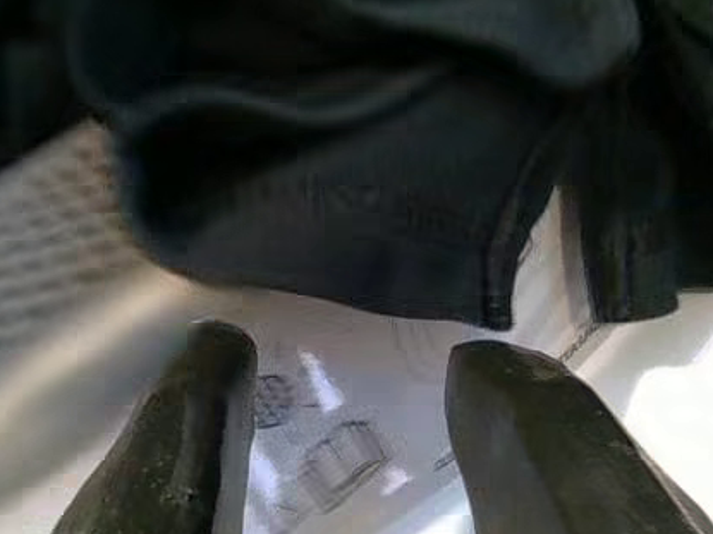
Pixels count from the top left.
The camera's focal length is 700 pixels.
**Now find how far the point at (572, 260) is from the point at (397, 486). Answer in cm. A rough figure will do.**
7 cm.

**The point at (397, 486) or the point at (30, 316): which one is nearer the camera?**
The point at (30, 316).

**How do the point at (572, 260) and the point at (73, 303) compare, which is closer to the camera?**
The point at (73, 303).

